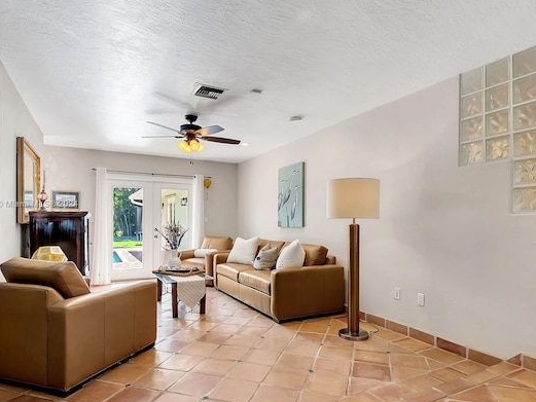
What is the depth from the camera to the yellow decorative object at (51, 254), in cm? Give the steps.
Edge pixels: (30, 258), (67, 258)
Physical span parallel to the image plane ≈ 36.2 cm
Span in pixels = 67 − 30 = 37 px
Focal length ≈ 350 px
Depth = focal length × physical span ÷ span in pixels = 350 × 36.2 ÷ 37 = 342.4 cm
